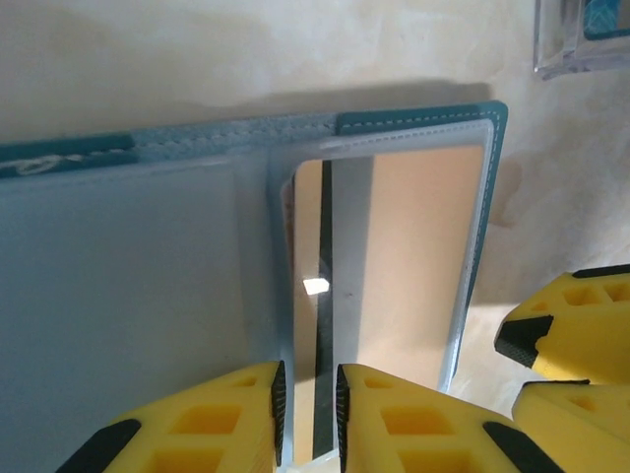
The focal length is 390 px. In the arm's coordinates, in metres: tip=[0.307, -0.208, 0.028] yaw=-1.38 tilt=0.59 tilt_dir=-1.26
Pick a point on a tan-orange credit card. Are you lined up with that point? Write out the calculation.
Tan-orange credit card: at (413, 256)
Where the gripper would land: (299, 367)
Gap right in the picture ≈ 0.037 m
Gap up in the picture ≈ 0.021 m
Picture right, in the arm's axes = (cos(yaw), sin(yaw)) = (cos(-1.38), sin(-1.38)) = (0.190, -0.982)
Picture up, in the arm's axes = (-sin(yaw), cos(yaw)) = (0.982, 0.190)
Move = gap right × picture right + gap up × picture up = 0.037 × (0.190, -0.982) + 0.021 × (0.982, 0.190) = (0.028, -0.032) m
New position = tip + move = (0.307, -0.208) + (0.028, -0.032) = (0.335, -0.240) m
Distance to move = √(0.028² + (-0.032)²) = 0.043 m
Lined up (within 0.02 m)? 0.043 ≥ 0.02, so no
